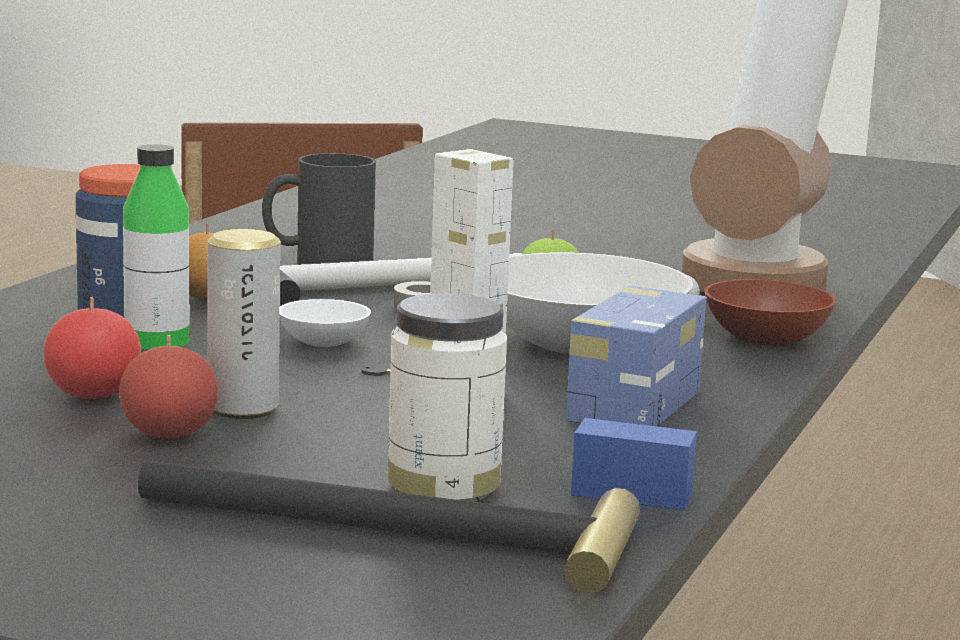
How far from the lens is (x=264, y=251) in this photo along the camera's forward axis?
1319 millimetres

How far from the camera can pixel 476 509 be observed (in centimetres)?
112.4

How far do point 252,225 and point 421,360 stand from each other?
85.8cm

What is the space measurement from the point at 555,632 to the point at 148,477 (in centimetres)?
30.8

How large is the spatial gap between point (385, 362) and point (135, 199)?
0.802 ft

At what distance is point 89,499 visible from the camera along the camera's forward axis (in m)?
1.180

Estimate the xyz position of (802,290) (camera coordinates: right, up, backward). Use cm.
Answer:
(29.3, 2.7, -165.6)

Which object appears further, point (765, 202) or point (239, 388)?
point (765, 202)

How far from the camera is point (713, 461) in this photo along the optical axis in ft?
4.265

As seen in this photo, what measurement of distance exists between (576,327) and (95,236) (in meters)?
0.459

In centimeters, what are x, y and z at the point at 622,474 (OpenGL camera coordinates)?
(9.5, -10.2, -120.8)

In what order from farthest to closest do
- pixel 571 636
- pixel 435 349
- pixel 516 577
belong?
pixel 435 349, pixel 516 577, pixel 571 636

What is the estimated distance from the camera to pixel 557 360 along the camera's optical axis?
1.531 meters

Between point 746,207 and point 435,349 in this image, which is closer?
point 435,349

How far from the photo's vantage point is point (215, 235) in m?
1.334

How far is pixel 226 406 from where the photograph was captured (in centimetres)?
134.5

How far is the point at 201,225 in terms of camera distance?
6.495ft
